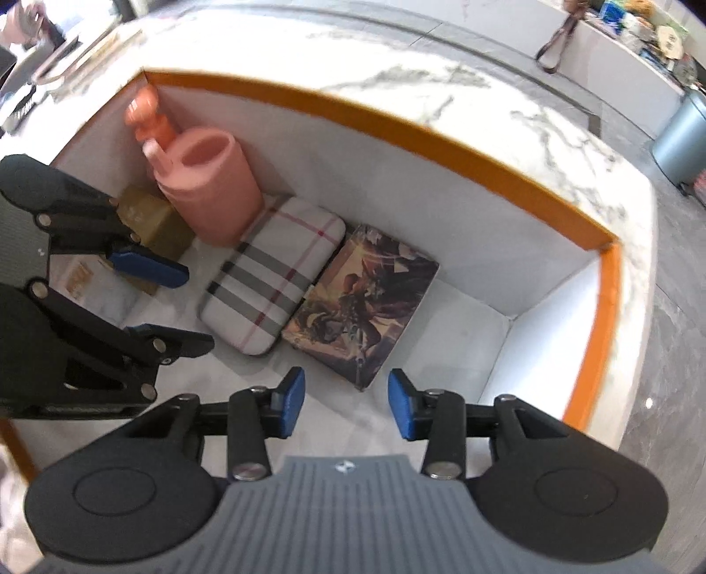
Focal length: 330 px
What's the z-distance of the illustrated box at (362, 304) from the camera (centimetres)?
about 18.9 centimetres

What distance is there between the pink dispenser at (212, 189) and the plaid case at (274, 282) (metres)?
about 0.068 metres

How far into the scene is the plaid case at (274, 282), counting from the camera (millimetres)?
about 196 millimetres

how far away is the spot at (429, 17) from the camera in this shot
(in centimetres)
about 105.8 centimetres

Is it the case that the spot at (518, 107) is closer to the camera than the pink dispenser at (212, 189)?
no

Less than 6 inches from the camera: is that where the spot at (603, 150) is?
no

